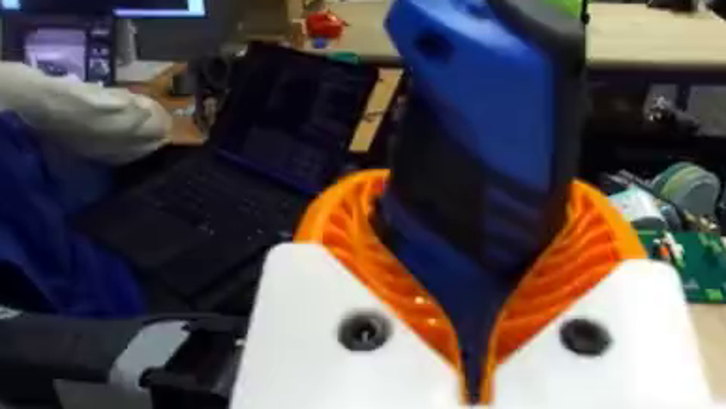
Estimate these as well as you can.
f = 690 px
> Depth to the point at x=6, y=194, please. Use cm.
134 cm
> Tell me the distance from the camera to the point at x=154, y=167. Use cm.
164 cm
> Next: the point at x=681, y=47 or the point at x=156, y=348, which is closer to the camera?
the point at x=156, y=348
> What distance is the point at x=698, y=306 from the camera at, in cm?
77 cm
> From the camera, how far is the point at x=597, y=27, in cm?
251 cm
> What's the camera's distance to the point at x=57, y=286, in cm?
144 cm
